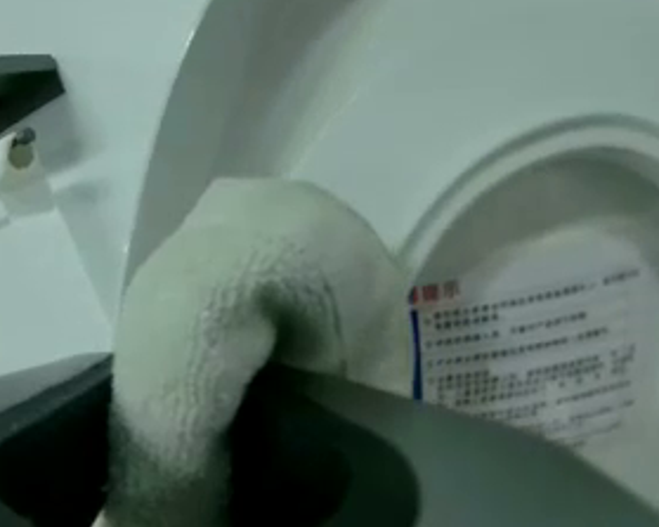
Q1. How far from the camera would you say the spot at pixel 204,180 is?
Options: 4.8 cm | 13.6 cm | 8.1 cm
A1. 13.6 cm

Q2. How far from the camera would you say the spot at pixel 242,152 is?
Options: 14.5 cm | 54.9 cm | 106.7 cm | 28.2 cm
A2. 14.5 cm

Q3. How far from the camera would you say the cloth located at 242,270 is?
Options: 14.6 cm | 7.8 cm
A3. 7.8 cm

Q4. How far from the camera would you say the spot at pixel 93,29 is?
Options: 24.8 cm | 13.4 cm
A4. 24.8 cm

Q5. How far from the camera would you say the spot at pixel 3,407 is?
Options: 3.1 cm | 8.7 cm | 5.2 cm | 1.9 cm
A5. 5.2 cm

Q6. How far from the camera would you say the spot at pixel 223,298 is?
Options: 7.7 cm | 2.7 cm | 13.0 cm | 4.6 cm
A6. 7.7 cm

